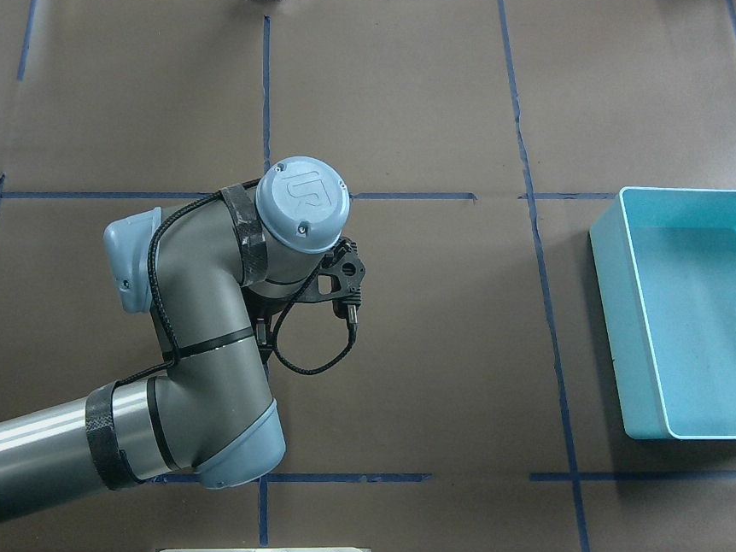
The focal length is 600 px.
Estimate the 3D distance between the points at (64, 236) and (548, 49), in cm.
83.4
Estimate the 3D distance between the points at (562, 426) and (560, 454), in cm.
3.6
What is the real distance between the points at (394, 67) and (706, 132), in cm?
49.9
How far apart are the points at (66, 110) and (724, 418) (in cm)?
103.6
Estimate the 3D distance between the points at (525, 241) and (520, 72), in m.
0.303
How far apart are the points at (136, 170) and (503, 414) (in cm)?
63.1
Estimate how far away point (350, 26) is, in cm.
101.7
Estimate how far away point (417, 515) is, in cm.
74.0
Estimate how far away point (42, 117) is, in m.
0.938
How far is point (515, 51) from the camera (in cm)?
99.3
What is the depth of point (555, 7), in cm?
103.0
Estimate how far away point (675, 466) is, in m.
0.765
